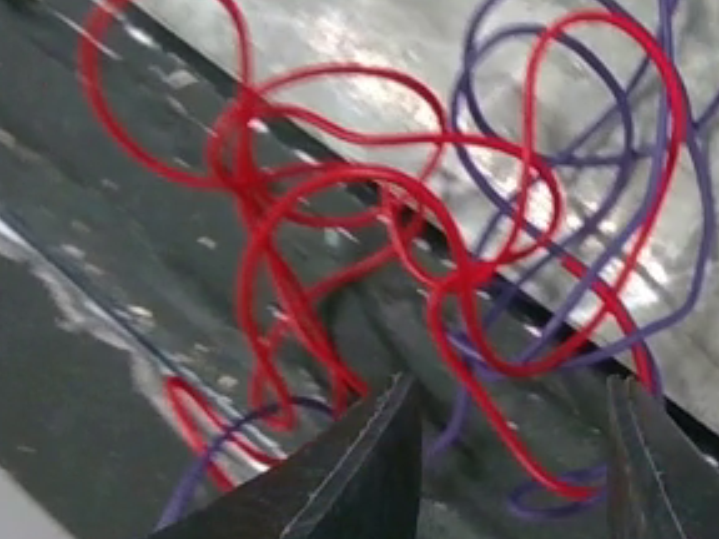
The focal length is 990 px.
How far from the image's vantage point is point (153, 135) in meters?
0.241

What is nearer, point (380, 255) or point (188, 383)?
point (380, 255)

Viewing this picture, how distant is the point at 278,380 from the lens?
0.737 ft

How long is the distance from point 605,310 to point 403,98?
0.061 metres

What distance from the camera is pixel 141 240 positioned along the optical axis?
244 mm

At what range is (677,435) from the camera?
112mm

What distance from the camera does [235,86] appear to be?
8.98 inches

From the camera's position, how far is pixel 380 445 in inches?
4.69

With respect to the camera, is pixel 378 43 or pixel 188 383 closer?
pixel 378 43

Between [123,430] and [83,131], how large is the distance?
7.3 centimetres

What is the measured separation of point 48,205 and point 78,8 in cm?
4.8

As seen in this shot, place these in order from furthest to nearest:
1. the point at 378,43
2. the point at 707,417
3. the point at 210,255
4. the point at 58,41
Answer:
the point at 58,41, the point at 210,255, the point at 378,43, the point at 707,417

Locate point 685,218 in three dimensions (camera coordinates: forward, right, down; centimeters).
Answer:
(17.5, 6.0, -1.0)

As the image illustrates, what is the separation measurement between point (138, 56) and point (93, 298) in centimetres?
5.9

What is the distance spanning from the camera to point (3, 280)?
0.867 feet

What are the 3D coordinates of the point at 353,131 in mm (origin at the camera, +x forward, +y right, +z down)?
(212, -1, -29)

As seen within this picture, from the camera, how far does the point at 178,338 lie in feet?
0.783

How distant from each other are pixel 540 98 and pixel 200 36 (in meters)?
0.085

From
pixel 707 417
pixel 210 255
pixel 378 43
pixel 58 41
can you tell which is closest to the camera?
pixel 707 417

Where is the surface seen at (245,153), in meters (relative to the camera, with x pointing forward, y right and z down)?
(0.226, -0.024, -0.026)

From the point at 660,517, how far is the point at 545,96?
0.117 m

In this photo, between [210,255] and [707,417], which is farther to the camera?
[210,255]

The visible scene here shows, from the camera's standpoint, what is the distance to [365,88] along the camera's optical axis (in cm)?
21.0
